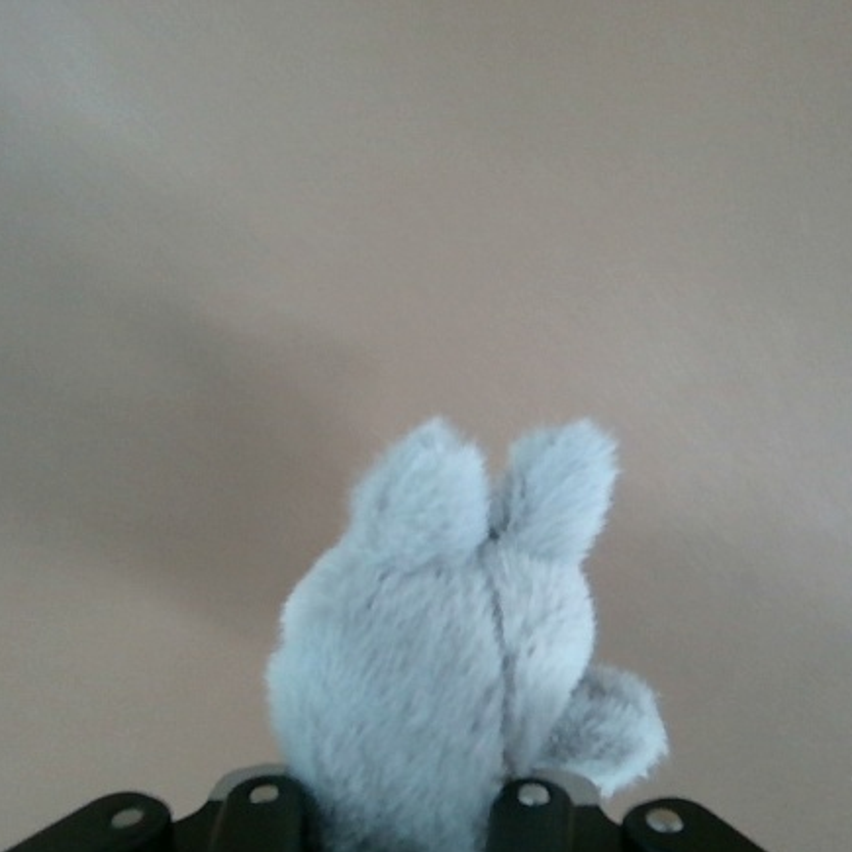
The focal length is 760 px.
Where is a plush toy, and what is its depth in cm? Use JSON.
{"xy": [429, 674], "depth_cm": 11.6}
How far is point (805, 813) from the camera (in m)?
0.330
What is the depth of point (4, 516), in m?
0.278
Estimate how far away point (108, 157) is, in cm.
25.6
